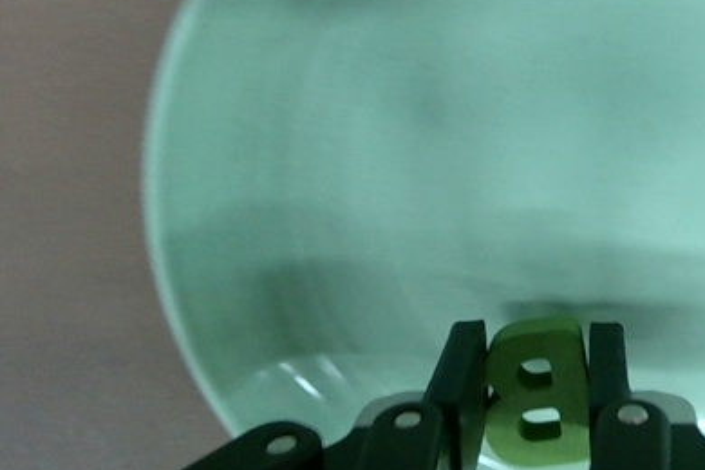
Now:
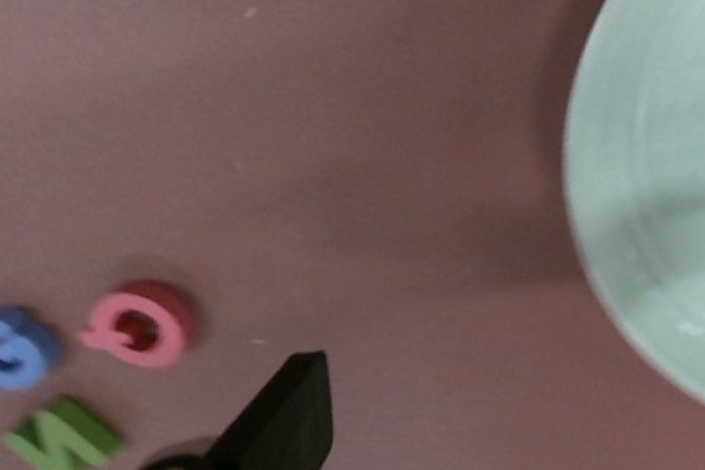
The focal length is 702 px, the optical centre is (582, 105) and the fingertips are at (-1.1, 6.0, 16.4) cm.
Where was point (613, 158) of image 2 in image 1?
[253, 154]
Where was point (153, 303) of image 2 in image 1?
out of view
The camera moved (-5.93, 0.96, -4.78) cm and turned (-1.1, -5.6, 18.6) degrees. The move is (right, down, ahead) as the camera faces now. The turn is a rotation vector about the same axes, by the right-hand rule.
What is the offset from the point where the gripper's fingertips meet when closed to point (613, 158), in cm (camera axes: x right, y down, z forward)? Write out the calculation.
Same point in image 1: (253, 154)
Lens distortion: small
With the camera's turn undone = (253, 154) rotated by (1.1, 5.6, -18.6) degrees = (362, 227)
Disparity in x = 362 − 613 = -251 px
Pixels from centre = 362 − 582 = -220 px
Depth = (focal length × move right − pixels from centre × move ahead) ÷ disparity = (702 × (-5.93) − (-220) × (-4.78)) ÷ (-251) = (-4162.86 − 1051.6) ÷ (-251) = -5214.46 ÷ (-251) = 20.8 cm
Right of the camera = (x − centre x) × depth ÷ focal length = (613 − 582) × 20.8 ÷ 702 = 0.9 cm
Down from the camera = (y − centre y) × depth ÷ focal length = (158 − 105) × 20.8 ÷ 702 = 1.6 cm
Offset = (right, down, depth) − fingertips = (0.9, 1.6, 20.8) − (-1.1, 6.0, 16.4) = (2.0, -4.4, 4.4) cm
Between the fingers? no
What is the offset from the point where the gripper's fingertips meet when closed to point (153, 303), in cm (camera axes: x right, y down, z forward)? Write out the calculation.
Same point in image 1: out of view, so can't triangulate
Depth ≈ 24.0 cm
Right of the camera ≈ -14.9 cm
Down from the camera ≈ 6.8 cm
Offset = (right, down, depth) − fingertips = (-14.9, 6.8, 24.0) − (-1.1, 6.0, 16.4) = (-13.8, 0.8, 7.6) cm
Between the fingers? no
